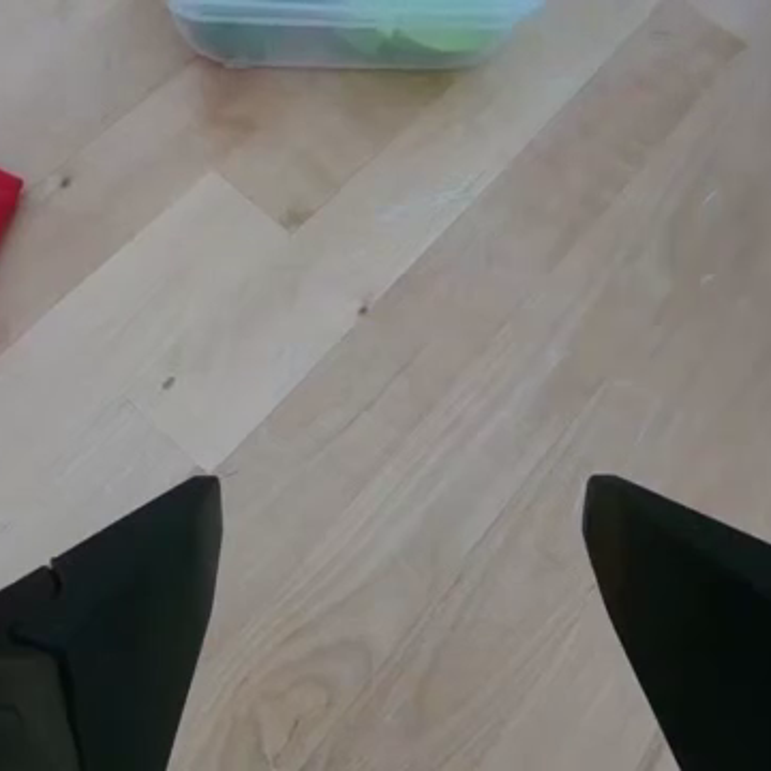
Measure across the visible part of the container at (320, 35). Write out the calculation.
Physical size ≈ 14.2 cm
Edge pixels: (183, 34), (510, 34)
Size in pixels = 510 - 183 = 327 px
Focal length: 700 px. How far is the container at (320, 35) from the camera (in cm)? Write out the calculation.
Depth = focal length · physical size / size in pixels = 700 · 14.2 / 327 = 30.4 cm
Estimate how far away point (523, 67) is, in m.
0.340
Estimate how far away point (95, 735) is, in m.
0.065
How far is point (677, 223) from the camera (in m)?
0.322
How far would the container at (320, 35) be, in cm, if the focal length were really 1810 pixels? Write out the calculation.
Depth = focal length · physical size / size in pixels = 1810 · 14.2 / 327 = 78.6 cm
